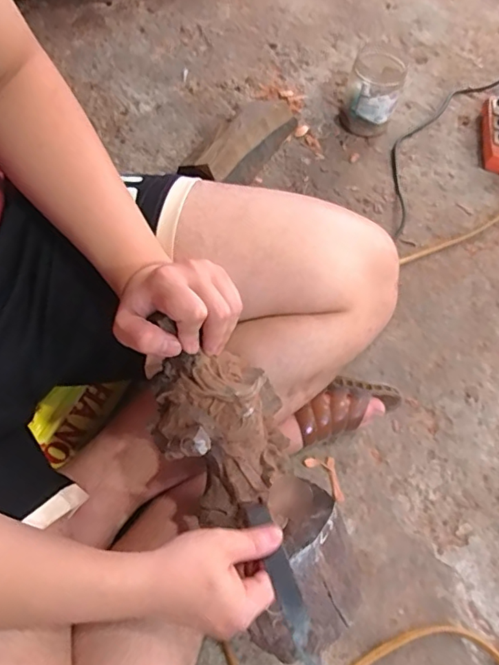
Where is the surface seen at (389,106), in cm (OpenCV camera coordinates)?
(23.4, -37.7, 85.2)

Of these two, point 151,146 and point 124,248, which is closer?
point 124,248

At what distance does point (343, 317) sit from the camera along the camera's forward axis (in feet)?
1.62

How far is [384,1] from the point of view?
1.08 meters

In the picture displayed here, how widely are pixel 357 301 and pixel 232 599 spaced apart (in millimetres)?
287

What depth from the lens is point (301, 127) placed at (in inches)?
35.18

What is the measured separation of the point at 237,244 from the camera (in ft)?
1.57

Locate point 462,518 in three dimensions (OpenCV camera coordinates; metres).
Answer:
(0.263, 0.231, 0.623)

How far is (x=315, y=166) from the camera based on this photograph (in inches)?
34.15

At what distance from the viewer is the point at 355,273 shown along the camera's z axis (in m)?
0.49

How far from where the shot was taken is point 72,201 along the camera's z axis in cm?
42.4

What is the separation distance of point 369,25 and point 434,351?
733 mm

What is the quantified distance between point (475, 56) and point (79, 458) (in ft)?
3.47

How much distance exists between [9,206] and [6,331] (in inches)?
4.48

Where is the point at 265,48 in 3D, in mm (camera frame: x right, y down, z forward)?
(30, -546, 984)

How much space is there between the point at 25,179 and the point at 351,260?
0.986ft

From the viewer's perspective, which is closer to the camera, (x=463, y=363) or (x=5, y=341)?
(x=5, y=341)

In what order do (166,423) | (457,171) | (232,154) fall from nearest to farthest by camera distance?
(166,423) < (232,154) < (457,171)

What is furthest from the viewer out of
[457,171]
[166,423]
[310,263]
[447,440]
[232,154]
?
[457,171]

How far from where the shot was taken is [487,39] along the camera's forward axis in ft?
3.48

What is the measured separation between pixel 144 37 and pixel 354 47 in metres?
0.41

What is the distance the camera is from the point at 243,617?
364 millimetres

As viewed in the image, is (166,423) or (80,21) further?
(80,21)
